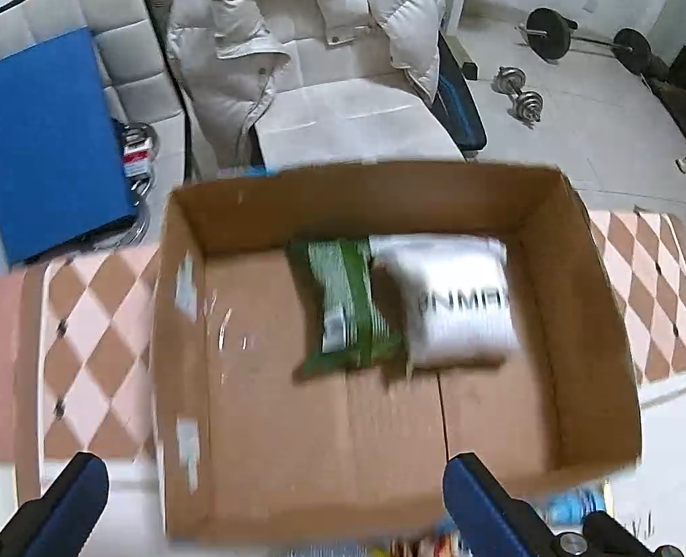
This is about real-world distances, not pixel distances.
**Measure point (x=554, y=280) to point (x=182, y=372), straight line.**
Best guess: 321 mm.

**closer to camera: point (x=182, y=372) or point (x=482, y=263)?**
Point (x=182, y=372) sits closer.

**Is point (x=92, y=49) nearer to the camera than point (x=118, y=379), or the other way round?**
Point (x=118, y=379).

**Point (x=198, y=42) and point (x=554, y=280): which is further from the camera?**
It would be point (x=198, y=42).

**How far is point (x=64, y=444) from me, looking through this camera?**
Estimated at 289 mm.

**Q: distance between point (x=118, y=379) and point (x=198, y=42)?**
I get 647 mm.

